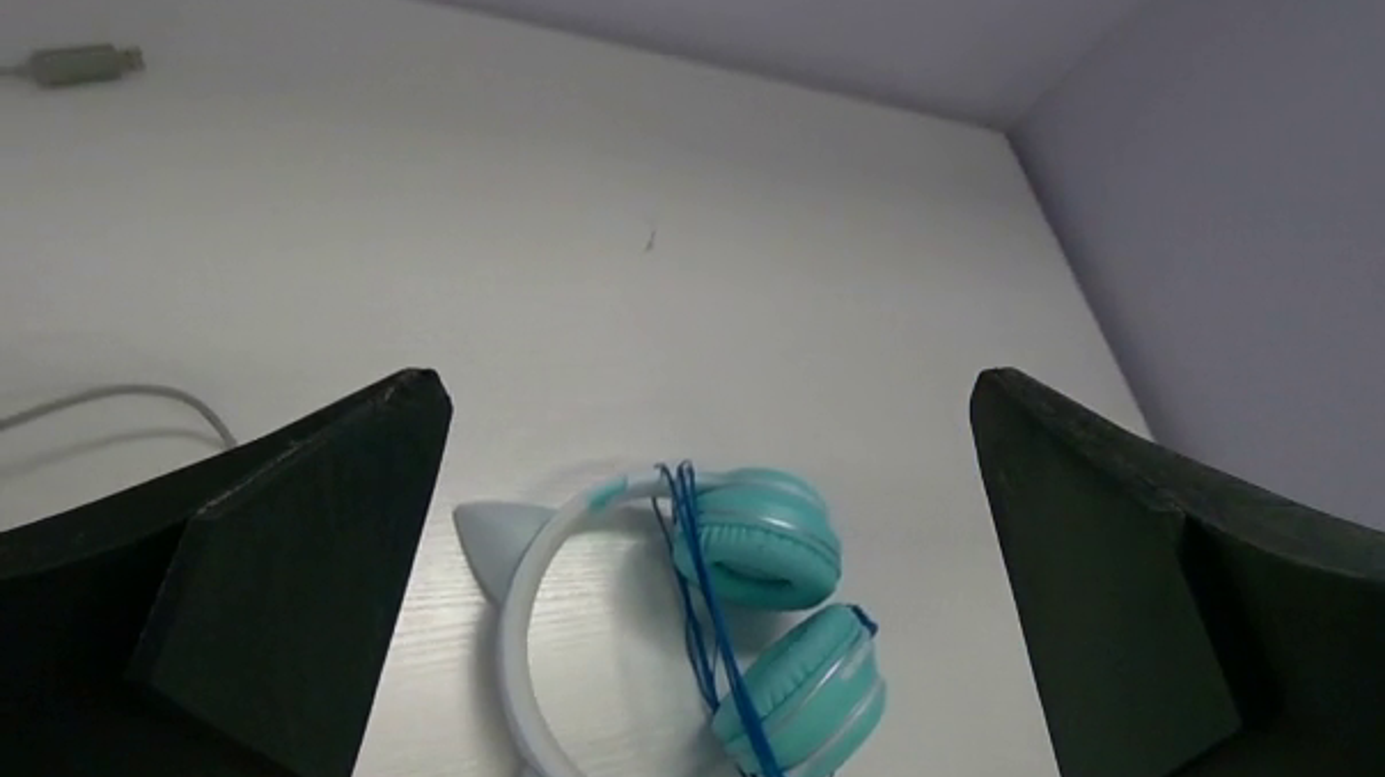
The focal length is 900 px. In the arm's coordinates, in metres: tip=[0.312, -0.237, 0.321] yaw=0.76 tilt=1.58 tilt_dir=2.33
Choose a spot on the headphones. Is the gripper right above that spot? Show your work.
Headphones: pixel (750, 537)
Spot straight below the gripper: (354, 760)
Gap right in the image ≈ 0.149 m
Gap up in the image ≈ 0.101 m
Image right, in the arm's axes = (cos(yaw), sin(yaw)) = (cos(0.76), sin(0.76)) = (0.725, 0.689)
Image up, in the arm's axes = (-sin(yaw), cos(yaw)) = (-0.689, 0.725)
Move = gap right × image right + gap up × image up = 0.149 × (0.725, 0.689) + 0.101 × (-0.689, 0.725) = (0.038, 0.176) m
Target = tip + move = (0.312, -0.237) + (0.038, 0.176) = (0.350, -0.061) m
Length of the move = √(0.038² + 0.176²) = 0.180 m
Lined up (within 0.02 m)? 0.180 ≥ 0.02, so no
